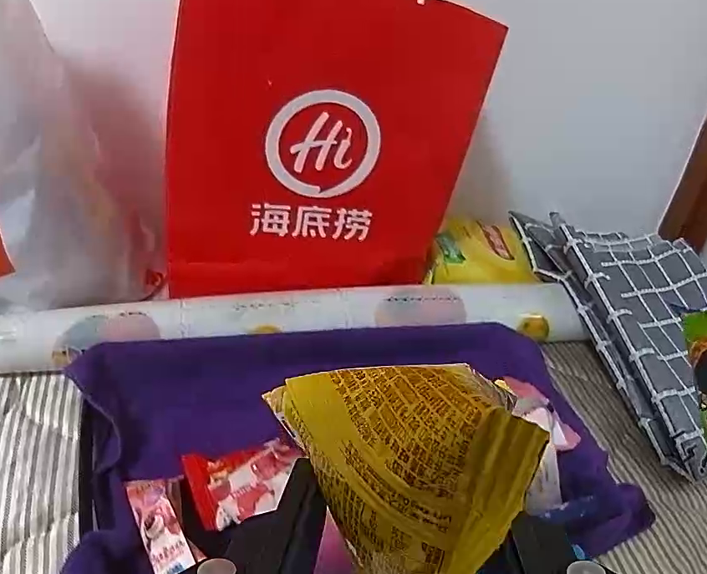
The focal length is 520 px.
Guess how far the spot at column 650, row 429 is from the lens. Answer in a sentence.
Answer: The spot at column 650, row 429 is at a depth of 15.3 in.
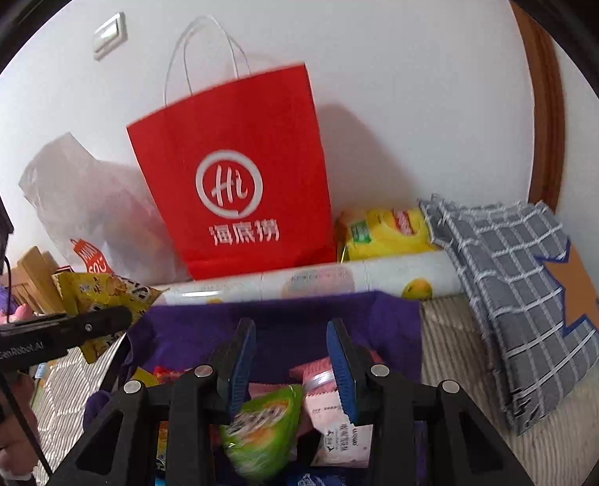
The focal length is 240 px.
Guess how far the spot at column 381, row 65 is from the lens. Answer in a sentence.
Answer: The spot at column 381, row 65 is at a depth of 10.9 in.
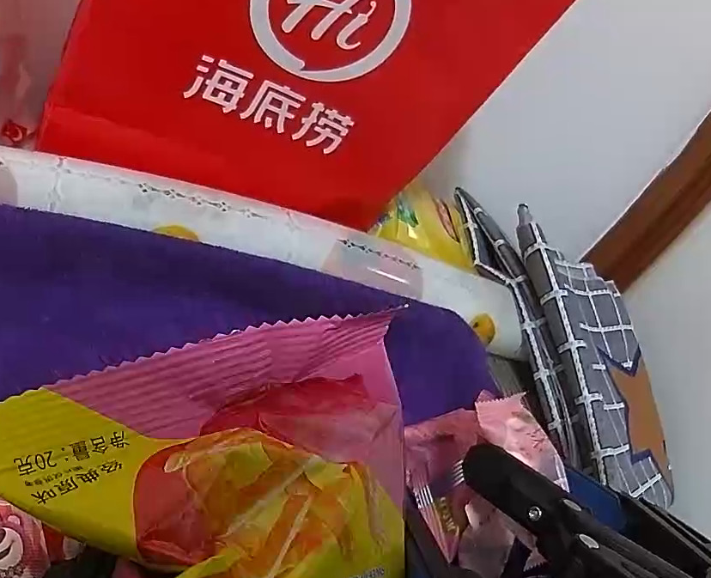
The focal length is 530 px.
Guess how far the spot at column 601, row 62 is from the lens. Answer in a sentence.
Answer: The spot at column 601, row 62 is at a depth of 19.0 in.
